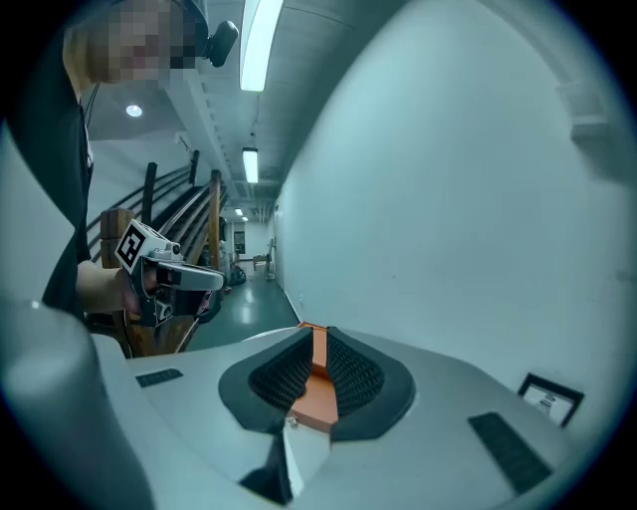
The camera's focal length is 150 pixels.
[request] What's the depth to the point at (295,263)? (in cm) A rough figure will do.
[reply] 188 cm.
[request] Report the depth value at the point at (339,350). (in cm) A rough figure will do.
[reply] About 8 cm from the camera.
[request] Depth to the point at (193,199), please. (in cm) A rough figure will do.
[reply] Maybe 146 cm.
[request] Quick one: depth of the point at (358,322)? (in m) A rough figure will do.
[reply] It's roughly 0.66 m from the lens.
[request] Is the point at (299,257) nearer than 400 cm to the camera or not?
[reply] Yes.
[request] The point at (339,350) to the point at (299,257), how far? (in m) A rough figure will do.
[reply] They're about 1.62 m apart.
